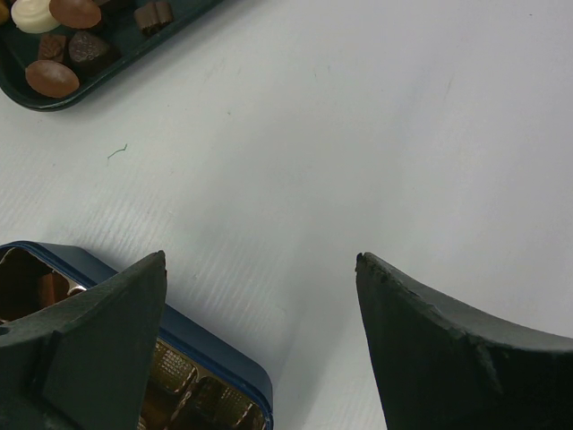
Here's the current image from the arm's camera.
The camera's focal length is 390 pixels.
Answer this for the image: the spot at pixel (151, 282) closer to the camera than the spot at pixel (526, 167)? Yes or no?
Yes.
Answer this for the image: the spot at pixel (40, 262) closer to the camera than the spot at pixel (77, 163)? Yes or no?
Yes.
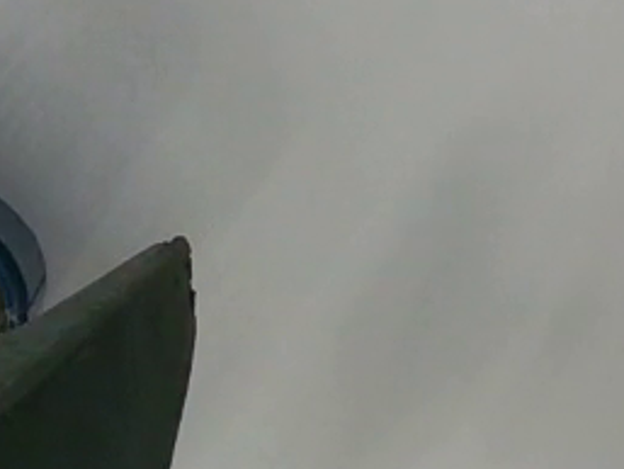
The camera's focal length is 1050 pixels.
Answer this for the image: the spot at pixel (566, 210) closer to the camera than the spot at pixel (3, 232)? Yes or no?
No.
